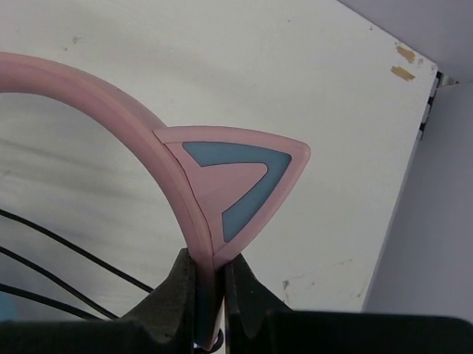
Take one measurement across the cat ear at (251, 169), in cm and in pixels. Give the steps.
True span ≈ 4.1 cm
Endpoints: (195, 195), (307, 145)
Apparent span = √((307 - 195)² + (195 - 145)²) = 123 px
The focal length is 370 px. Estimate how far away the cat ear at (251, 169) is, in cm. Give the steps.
Depth = focal length · true span / apparent span = 370 · 4.1 / 123 = 12.3 cm
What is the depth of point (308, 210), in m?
0.334
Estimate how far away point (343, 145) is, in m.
0.339
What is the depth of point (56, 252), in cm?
25.4
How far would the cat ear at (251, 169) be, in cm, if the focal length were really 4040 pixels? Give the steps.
Depth = focal length · true span / apparent span = 4040 · 4.1 / 123 = 134.7 cm
